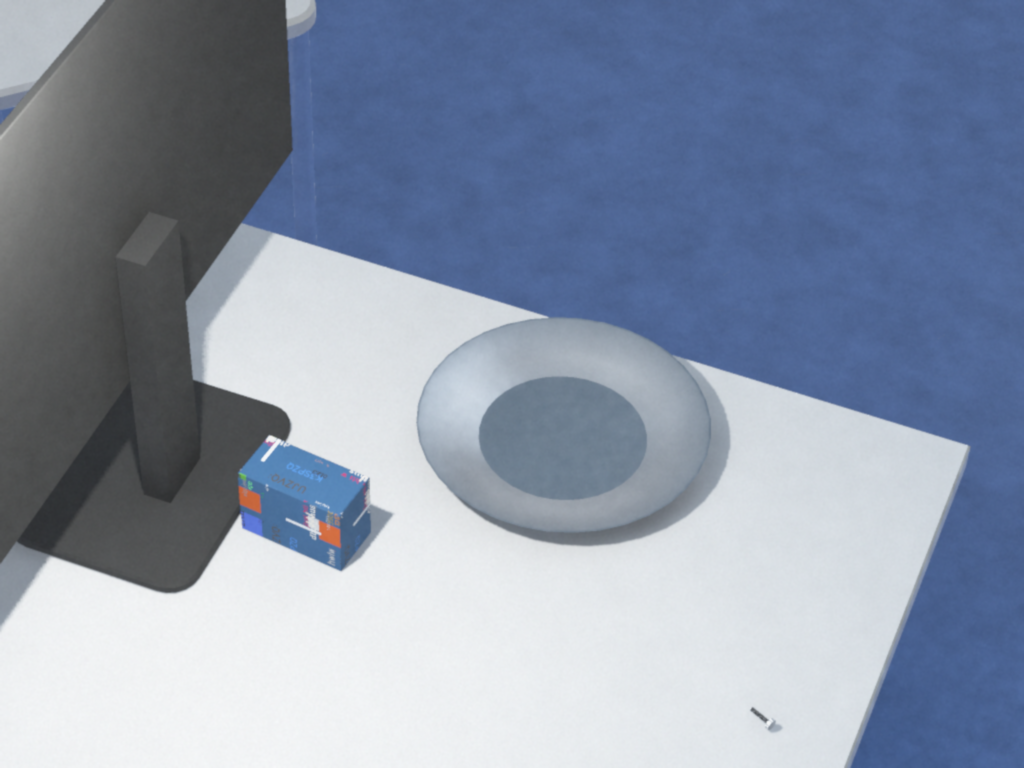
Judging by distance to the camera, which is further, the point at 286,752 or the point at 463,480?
the point at 463,480

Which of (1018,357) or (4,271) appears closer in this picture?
(4,271)

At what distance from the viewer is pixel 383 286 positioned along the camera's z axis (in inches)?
89.00

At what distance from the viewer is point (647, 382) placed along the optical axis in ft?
7.11

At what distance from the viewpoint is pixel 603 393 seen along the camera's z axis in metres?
2.17

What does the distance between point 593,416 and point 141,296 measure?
0.45 meters

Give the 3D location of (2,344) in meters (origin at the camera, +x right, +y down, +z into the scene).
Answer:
(-0.356, -0.028, 1.733)

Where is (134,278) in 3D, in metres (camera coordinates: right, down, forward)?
(-0.286, -0.080, 1.879)

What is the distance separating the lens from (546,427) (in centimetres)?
213.8

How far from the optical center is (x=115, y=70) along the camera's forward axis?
178.0 centimetres

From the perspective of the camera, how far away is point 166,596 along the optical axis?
78.82 inches

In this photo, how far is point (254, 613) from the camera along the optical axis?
1992 mm

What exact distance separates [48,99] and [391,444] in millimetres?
542

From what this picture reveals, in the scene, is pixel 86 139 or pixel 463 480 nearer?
pixel 86 139

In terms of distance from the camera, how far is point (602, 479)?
6.884 feet

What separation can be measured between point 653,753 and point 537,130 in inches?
68.69

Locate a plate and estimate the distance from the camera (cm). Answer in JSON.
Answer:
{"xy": [563, 424], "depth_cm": 214.1}

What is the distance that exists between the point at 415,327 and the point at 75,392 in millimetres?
430
